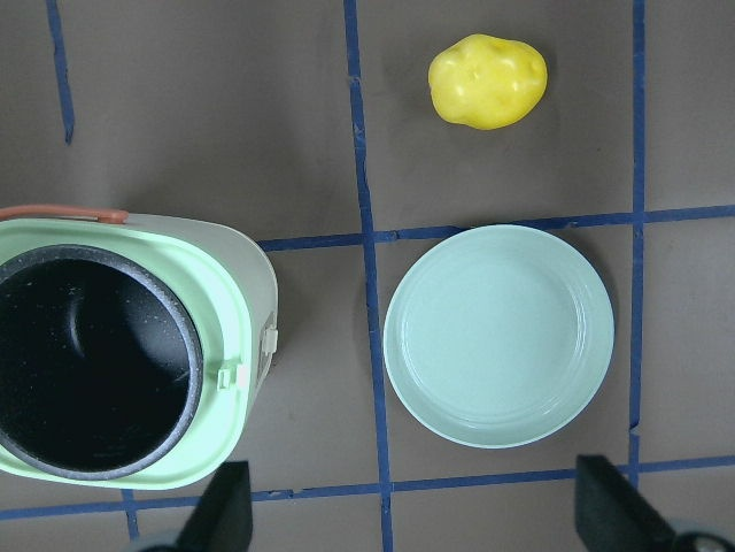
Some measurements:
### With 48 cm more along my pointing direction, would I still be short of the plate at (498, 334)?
No.

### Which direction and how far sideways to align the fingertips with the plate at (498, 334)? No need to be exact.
Right by 4 in.

